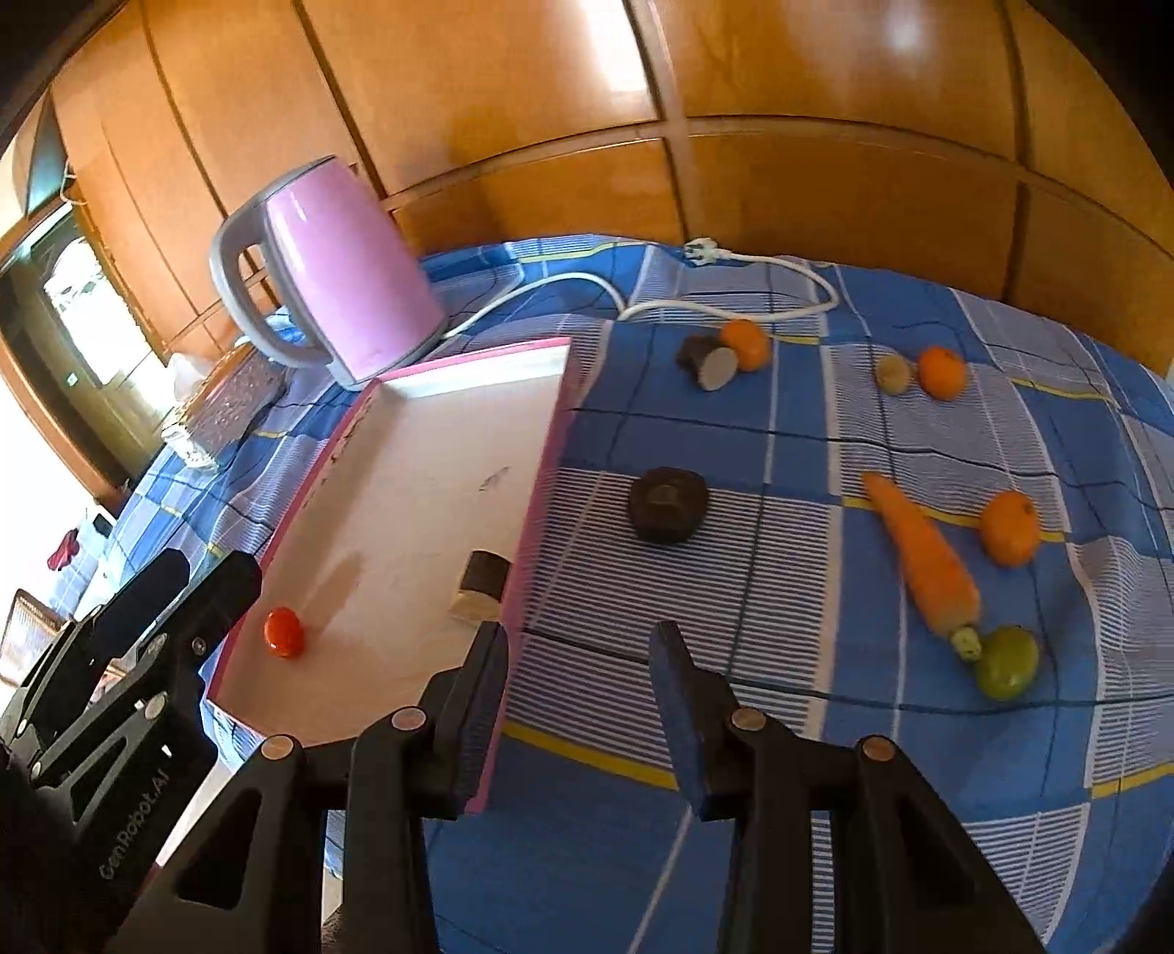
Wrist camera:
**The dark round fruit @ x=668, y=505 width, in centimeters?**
3.9cm

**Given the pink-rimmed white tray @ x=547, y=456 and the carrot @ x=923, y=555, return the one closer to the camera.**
The carrot

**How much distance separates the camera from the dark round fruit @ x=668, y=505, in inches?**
8.3in

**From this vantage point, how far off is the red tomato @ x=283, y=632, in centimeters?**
21.5cm

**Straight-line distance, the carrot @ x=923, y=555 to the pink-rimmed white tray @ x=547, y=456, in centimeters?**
19.9cm

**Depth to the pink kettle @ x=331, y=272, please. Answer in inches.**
12.6in

